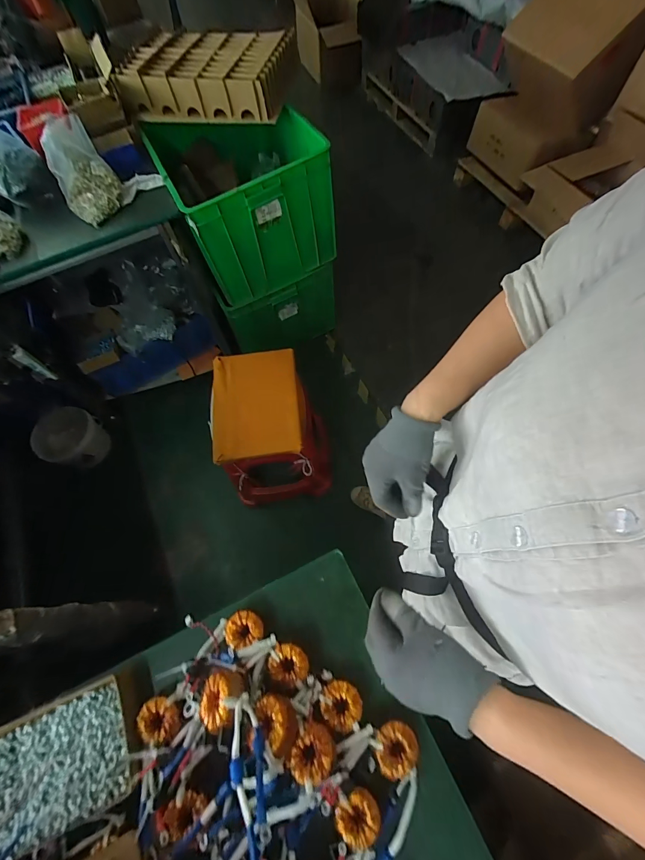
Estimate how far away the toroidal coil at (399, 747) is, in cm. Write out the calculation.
Endpoints: (396, 720), (396, 781)
True size ≈ 8.0 cm
Size in pixels = 781 − 720 = 61 px
Focal length ≈ 340 px
Depth = focal length × true size ÷ size in pixels = 340 × 8.0 ÷ 61 = 44.6 cm
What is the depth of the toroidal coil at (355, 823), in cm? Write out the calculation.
Endpoints: (357, 787), (357, 852)
True size ≈ 8.1 cm
Size in pixels = 852 − 787 = 65 px
Depth = focal length × true size ÷ size in pixels = 340 × 8.1 ÷ 65 = 42.4 cm
